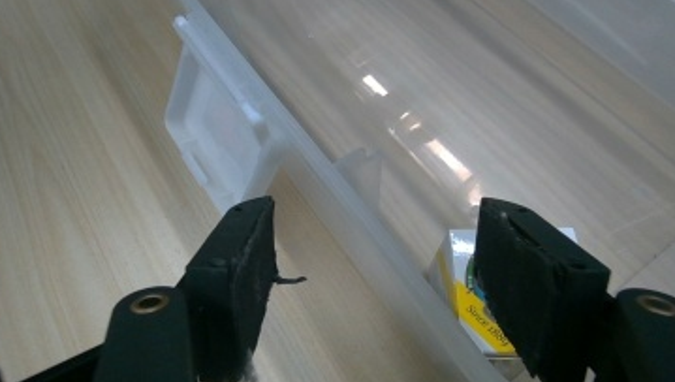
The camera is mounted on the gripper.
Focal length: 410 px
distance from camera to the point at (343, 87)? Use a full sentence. The camera is separated from the point at (343, 87) by 26.3 centimeters.
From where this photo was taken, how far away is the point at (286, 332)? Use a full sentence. The photo places the point at (286, 332) at a depth of 20.1 centimeters.
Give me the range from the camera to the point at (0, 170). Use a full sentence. The camera's distance to the point at (0, 170) comes out to 25.3 centimeters.
